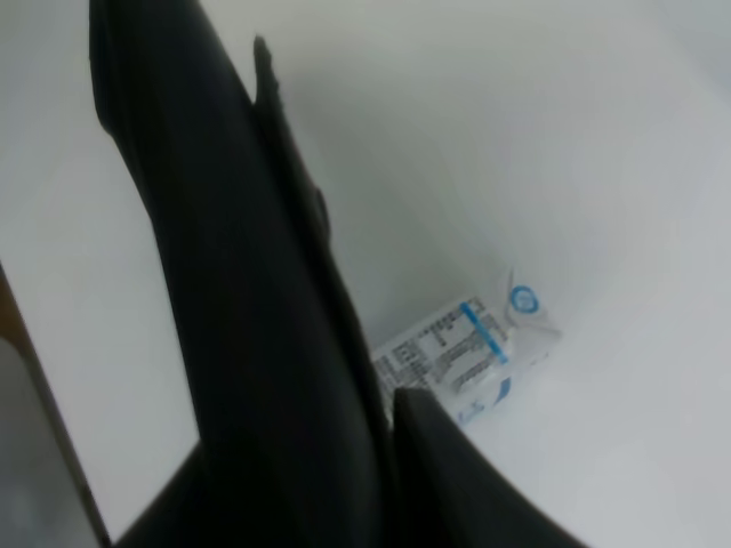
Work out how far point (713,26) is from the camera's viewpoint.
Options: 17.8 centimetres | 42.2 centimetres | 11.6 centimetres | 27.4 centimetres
42.2 centimetres
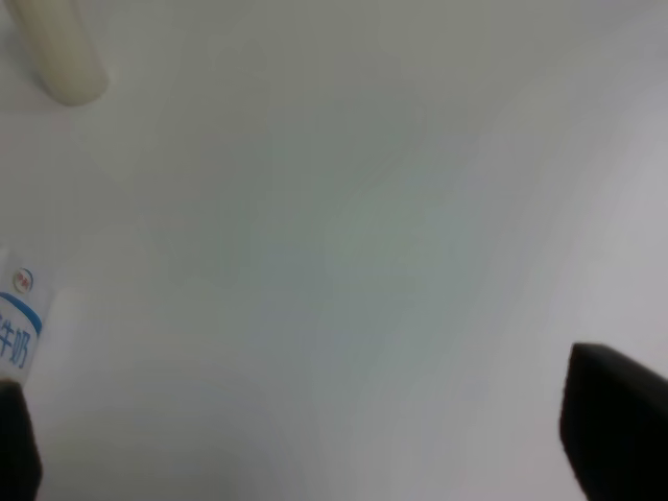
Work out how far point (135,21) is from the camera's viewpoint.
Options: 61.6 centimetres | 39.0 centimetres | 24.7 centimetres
61.6 centimetres
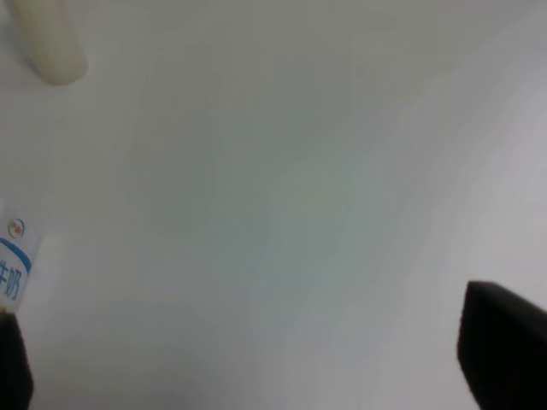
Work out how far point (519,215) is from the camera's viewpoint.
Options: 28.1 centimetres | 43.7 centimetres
43.7 centimetres
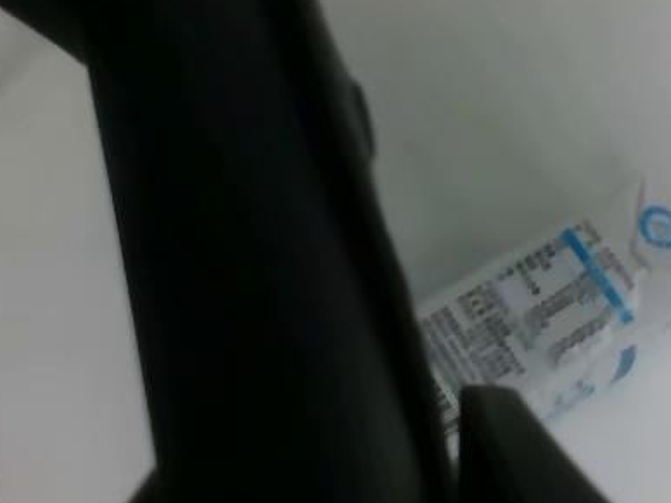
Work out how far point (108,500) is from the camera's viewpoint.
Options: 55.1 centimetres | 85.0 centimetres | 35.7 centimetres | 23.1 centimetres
35.7 centimetres
